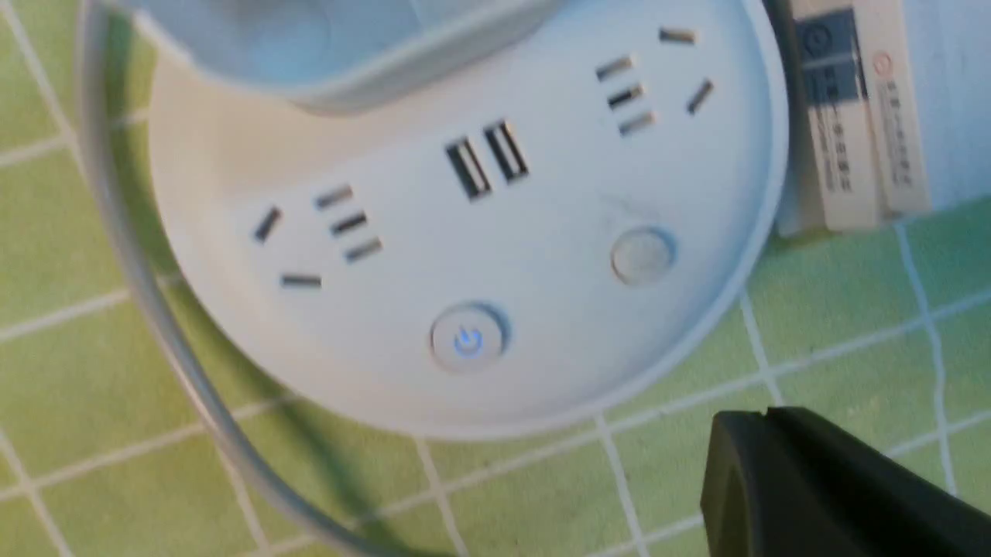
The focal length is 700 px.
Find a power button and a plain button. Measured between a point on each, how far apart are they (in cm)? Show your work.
Power button: at (468, 339), depth ≈ 16.3 cm
Plain button: at (642, 254), depth ≈ 16.3 cm
Difference in the image plane ≈ 4.5 cm
Depth difference = 16.3 − 16.3 = 0.0 cm
Total distance = √(difference in the image plane² + depth difference²) = √(4.5² + 0.0²) = 4.5 cm
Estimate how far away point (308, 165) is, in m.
0.150
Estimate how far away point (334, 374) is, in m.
0.161
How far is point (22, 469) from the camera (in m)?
0.184
